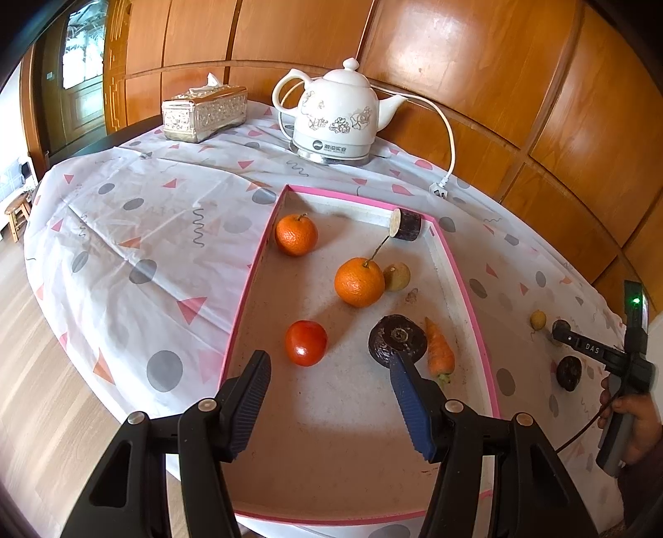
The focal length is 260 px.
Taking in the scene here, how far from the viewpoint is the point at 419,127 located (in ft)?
1.380

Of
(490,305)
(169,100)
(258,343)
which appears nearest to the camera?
(258,343)

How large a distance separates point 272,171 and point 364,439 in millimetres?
351

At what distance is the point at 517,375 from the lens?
0.675 ft

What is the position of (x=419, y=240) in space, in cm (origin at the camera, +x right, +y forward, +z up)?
(11.1, 29.7, 5.9)

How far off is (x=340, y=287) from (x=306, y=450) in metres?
0.122

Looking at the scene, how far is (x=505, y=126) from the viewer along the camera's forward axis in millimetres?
331

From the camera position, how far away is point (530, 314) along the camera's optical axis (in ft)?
0.919

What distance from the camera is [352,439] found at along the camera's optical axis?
0.469 feet

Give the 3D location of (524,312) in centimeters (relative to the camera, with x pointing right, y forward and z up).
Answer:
(27.3, 27.9, -3.4)

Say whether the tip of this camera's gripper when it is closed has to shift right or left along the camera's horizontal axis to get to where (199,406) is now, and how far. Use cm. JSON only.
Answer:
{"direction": "left", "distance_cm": 4.3}

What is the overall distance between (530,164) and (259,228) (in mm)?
531

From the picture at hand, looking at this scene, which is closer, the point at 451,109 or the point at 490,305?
the point at 490,305

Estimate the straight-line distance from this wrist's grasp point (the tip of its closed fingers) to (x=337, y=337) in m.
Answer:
0.060

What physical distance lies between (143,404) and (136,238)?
173mm

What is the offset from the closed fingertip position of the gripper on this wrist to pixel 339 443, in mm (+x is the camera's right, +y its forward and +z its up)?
(6, 10, -63)

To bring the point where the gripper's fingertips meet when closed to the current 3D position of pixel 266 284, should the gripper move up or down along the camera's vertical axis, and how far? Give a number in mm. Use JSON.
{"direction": "up", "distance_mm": 38}

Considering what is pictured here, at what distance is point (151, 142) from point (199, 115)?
134 mm

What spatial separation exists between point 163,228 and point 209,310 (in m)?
0.128

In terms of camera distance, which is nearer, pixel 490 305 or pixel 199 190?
pixel 490 305

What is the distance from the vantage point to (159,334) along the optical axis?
0.159 meters

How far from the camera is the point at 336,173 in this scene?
36.5cm

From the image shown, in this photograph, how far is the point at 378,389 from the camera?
169mm

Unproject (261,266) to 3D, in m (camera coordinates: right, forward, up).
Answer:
(-0.056, 0.204, 0.018)

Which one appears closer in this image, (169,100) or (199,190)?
(199,190)

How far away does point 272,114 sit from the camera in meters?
0.504

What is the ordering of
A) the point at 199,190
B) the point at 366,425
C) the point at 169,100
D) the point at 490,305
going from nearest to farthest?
the point at 366,425, the point at 490,305, the point at 199,190, the point at 169,100
